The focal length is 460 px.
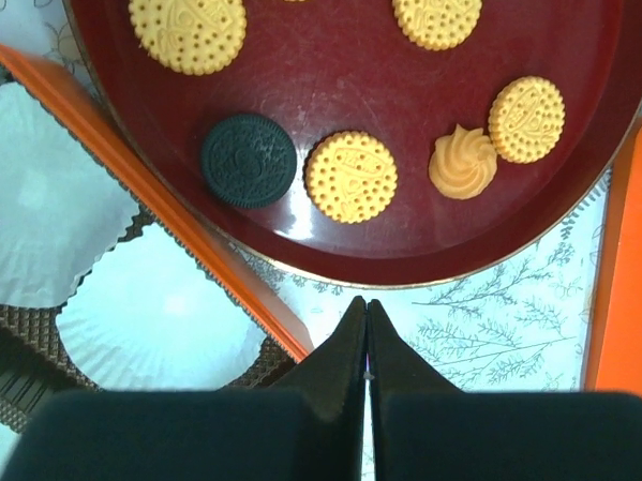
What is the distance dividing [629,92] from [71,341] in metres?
0.335

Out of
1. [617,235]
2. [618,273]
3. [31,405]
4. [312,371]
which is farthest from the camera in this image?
[618,273]

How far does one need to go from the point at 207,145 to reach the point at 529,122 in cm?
17.6

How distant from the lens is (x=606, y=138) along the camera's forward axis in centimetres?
26.0

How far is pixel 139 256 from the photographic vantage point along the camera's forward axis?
0.759ft

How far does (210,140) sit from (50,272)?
0.098m

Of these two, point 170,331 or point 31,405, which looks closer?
point 31,405

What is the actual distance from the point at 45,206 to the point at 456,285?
22.6 cm

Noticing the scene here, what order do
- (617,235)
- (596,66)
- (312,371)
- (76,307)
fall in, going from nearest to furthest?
1. (312,371)
2. (76,307)
3. (596,66)
4. (617,235)

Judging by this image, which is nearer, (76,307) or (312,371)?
(312,371)

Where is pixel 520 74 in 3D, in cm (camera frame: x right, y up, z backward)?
(11.6, 9.7, -25.6)

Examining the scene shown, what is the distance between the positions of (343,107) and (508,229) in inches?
4.88

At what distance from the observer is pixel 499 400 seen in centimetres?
3.2

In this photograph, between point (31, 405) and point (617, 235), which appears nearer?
point (31, 405)

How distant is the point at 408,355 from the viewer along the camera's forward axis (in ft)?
0.316

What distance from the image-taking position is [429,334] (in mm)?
293

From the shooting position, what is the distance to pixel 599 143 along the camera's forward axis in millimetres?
263

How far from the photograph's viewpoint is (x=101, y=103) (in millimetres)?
225

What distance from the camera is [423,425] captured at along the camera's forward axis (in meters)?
0.032

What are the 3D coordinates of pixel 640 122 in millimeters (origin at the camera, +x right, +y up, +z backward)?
(205, 76, -273)

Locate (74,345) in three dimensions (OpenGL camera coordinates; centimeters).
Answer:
(-11.9, -5.1, -23.8)

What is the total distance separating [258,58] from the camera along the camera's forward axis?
0.748 ft

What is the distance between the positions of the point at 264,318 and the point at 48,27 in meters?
0.157
